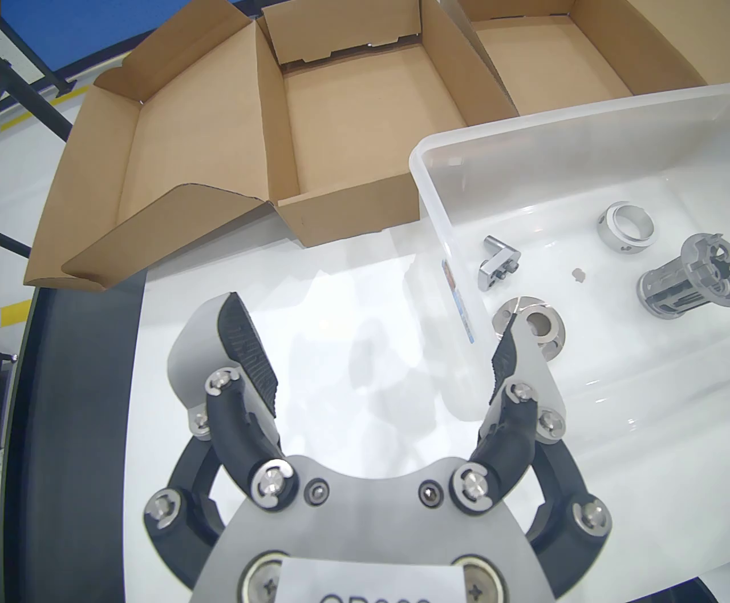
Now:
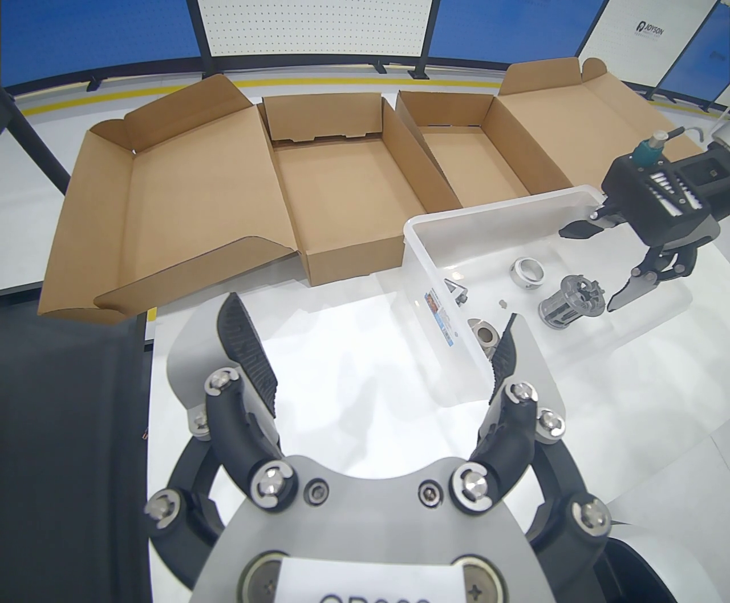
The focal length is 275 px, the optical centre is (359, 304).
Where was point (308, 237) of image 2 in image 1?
[309, 183]
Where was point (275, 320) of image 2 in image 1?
[261, 288]
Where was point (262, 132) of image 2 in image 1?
[257, 53]
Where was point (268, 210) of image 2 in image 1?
[246, 151]
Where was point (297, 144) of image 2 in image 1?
[311, 65]
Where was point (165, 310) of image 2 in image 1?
[152, 277]
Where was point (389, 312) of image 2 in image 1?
[402, 282]
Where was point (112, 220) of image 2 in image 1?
[110, 179]
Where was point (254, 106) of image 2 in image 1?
[253, 23]
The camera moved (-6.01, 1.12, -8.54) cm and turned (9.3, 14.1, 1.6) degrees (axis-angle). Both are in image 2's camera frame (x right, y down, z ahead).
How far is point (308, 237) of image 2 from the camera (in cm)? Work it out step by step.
Same point in image 1: (309, 183)
Lens distortion: small
Without the rotation = (309, 183) rotated by (-9.3, -14.1, -1.6) degrees = (236, 229)
Parallax in x = 236 − 308 = -72 px
Pixels from centre = 236 − 359 = -123 px
Depth = (focal length × move right − pixels from centre × move ahead) ÷ parallax = (275 × (-6.01) − (-123) × (-8.54)) ÷ (-72) = (-1652.75 − 1050.42) ÷ (-72) = -2703.17 ÷ (-72) = 37.5 cm
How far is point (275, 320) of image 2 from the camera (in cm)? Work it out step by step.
Same point in image 1: (261, 288)
Lens distortion: small
Without the rotation = (261, 288) rotated by (-9.3, -14.1, -1.6) degrees = (175, 338)
Parallax in x = 175 − 275 = -100 px
Pixels from centre = 175 − 359 = -184 px
Depth = (focal length × move right − pixels from centre × move ahead) ÷ parallax = (275 × (-6.01) − (-184) × (-8.54)) ÷ (-100) = (-1652.75 − 1571.36) ÷ (-100) = -3224.11 ÷ (-100) = 32.2 cm
